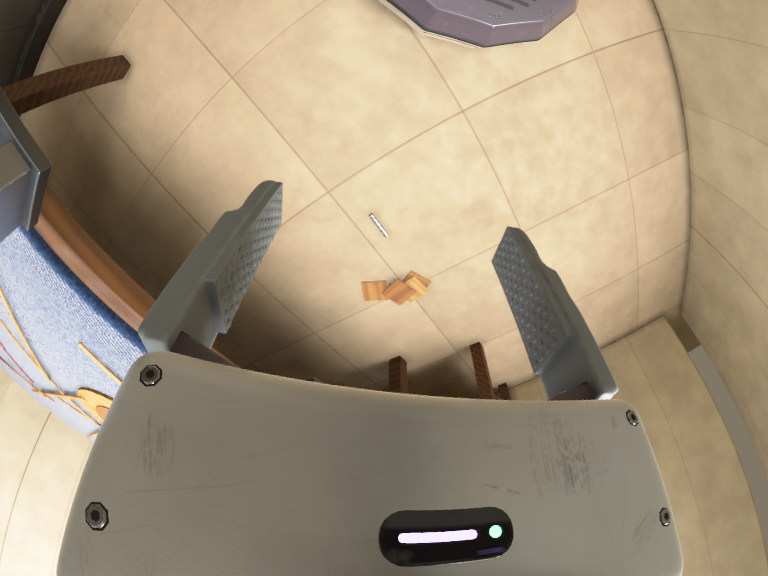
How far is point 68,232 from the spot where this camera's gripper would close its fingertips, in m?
0.530

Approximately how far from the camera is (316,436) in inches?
1.60

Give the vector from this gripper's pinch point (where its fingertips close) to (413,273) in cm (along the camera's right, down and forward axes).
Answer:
(10.8, -2.5, 107.0)

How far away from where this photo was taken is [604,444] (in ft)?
0.150

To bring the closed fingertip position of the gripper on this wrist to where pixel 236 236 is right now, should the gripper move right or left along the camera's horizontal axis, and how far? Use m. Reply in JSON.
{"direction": "left", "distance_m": 0.052}

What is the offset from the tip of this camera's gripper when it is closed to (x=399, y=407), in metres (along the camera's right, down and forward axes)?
(-0.003, 0.049, -0.096)

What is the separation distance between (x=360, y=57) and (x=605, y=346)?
184.5 cm

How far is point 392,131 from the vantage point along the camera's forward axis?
87.5 centimetres

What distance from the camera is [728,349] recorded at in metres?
0.874

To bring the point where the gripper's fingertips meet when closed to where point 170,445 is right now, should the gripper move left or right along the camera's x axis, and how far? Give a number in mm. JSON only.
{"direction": "left", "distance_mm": 35}

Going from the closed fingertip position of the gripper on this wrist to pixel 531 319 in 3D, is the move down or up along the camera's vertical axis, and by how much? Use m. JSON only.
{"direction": "down", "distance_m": 0.042}

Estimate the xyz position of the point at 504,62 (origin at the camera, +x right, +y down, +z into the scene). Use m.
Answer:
(0.349, -0.652, 0.714)

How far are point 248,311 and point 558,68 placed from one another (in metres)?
1.540

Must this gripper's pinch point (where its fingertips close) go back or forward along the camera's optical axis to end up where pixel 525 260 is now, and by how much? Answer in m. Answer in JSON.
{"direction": "back", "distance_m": 0.021}

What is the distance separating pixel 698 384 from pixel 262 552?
1.937 metres

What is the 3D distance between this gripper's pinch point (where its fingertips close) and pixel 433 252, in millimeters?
1033

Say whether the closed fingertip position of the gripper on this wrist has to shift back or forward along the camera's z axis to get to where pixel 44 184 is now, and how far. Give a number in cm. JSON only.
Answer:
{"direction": "forward", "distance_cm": 7.4}

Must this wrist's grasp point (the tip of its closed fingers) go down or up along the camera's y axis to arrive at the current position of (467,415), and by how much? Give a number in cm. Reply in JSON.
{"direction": "down", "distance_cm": 5.1}

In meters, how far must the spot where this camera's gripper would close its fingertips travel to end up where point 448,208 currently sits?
0.952

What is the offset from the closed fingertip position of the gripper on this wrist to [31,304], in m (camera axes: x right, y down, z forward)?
(-0.750, 0.065, 0.229)
